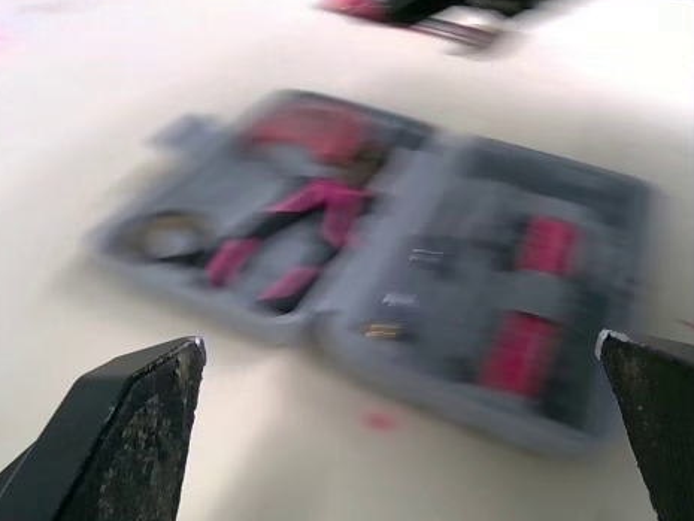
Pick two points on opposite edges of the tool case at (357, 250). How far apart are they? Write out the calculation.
Actual size ≈ 22.6 cm
Opposite edges: (150, 192), (627, 327)
Size in pixels = sqrt((627 - 150)^2 + (327 - 192)^2) = 496 px
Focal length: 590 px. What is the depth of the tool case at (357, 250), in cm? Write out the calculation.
Depth = focal length * actual size / size in pixels = 590 * 22.6 / 496 = 26.9 cm
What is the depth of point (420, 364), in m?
0.23
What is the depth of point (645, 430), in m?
0.09
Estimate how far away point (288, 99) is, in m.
0.38
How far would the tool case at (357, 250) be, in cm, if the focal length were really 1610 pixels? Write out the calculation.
Depth = focal length * actual size / size in pixels = 1610 * 22.6 / 496 = 73.4 cm
